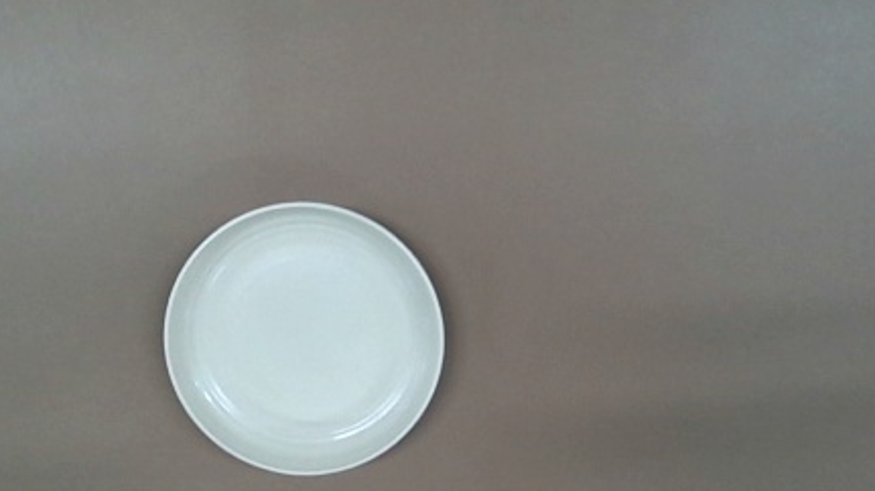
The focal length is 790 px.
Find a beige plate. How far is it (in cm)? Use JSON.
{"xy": [303, 337], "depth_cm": 57.5}
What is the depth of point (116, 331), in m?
0.584
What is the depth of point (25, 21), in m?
0.545
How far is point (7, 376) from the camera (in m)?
0.592
